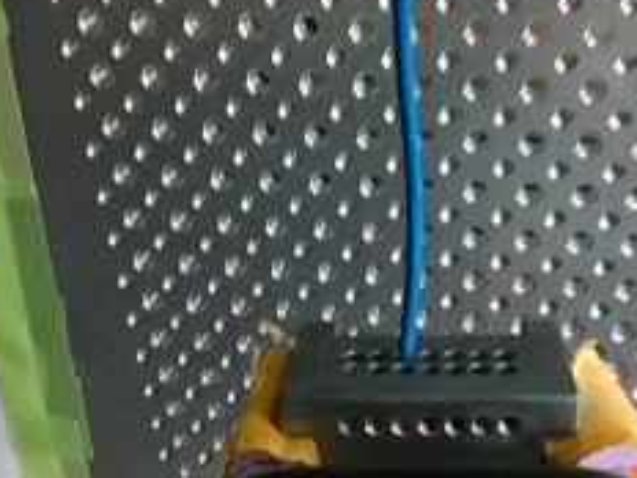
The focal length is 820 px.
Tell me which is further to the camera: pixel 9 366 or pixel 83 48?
pixel 9 366

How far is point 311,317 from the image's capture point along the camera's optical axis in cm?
35.4

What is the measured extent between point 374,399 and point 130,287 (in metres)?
0.262

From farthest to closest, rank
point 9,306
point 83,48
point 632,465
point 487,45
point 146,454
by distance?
1. point 146,454
2. point 9,306
3. point 83,48
4. point 487,45
5. point 632,465

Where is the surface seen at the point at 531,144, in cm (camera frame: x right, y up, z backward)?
(7.8, 3.5, -29.7)

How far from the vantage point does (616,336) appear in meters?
0.325

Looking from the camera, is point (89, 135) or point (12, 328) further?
point (12, 328)

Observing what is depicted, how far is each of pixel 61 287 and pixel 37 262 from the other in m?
0.015

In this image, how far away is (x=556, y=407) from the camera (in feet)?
0.389

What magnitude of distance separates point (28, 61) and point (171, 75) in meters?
0.055

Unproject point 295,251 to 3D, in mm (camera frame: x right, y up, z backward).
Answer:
(-9, -5, -342)

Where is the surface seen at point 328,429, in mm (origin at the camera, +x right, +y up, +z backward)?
(1, -29, -127)

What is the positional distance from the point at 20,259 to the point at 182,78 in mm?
120

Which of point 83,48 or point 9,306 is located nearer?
point 83,48

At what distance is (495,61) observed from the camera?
284 mm

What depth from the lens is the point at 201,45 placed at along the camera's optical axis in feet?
1.010

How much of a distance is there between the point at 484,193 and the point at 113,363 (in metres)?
0.193

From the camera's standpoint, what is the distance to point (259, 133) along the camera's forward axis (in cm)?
32.2

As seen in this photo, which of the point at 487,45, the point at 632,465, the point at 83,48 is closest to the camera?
the point at 632,465

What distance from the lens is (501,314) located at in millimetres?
331

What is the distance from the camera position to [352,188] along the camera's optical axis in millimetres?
320

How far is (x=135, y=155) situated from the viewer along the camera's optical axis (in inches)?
13.28

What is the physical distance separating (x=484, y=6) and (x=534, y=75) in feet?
0.095
